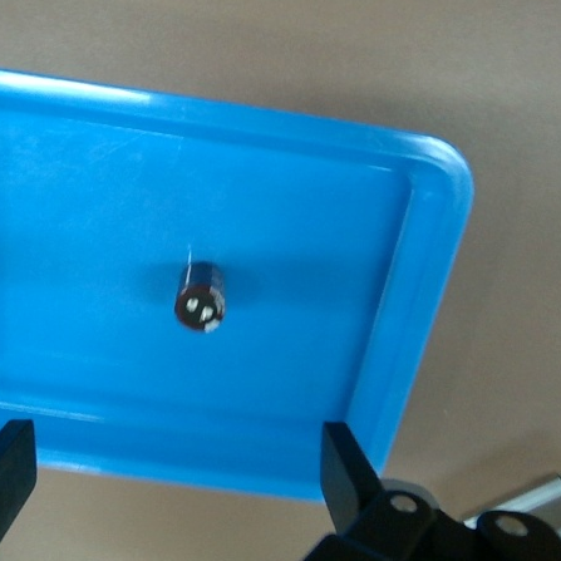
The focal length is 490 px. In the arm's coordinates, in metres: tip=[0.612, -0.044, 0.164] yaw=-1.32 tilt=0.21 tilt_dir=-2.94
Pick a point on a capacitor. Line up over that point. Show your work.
Capacitor: at (200, 304)
Spot straight below the gripper: (192, 310)
Offset right in the picture ≈ 0.005 m
Offset up in the picture ≈ 0.003 m
Picture right, in the arm's axes = (cos(yaw), sin(yaw)) = (cos(-1.32), sin(-1.32)) = (0.248, -0.969)
Picture up, in the arm's axes = (-sin(yaw), cos(yaw)) = (0.969, 0.248)
Move = offset right × picture right + offset up × picture up = 0.005 × (0.248, -0.969) + 0.003 × (0.969, 0.248) = (0.004, -0.004) m
Target = tip + move = (0.612, -0.044) + (0.004, -0.004) = (0.616, -0.048) m
Length of the move = √(0.004² + (-0.004)²) = 0.006 m
Already lined up (within 0.02 m)? 0.006 < 0.02, so yes
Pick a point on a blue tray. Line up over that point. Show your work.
Blue tray: at (60, 200)
Spot straight below the gripper: (192, 310)
Offset right in the picture ≈ -0.084 m
Offset up in the picture ≈ 0.058 m
Picture right, in the arm's axes = (cos(yaw), sin(yaw)) = (cos(-1.32), sin(-1.32)) = (0.248, -0.969)
Picture up, in the arm's axes = (-sin(yaw), cos(yaw)) = (0.969, 0.248)
Move = offset right × picture right + offset up × picture up = -0.084 × (0.248, -0.969) + 0.058 × (0.969, 0.248) = (0.035, 0.096) m
Target = tip + move = (0.612, -0.044) + (0.035, 0.096) = (0.647, 0.052) m
Length of the move = √(0.035² + 0.096²) = 0.102 m
Already lined up (within 0.02 m)? 0.102 ≥ 0.02, so no
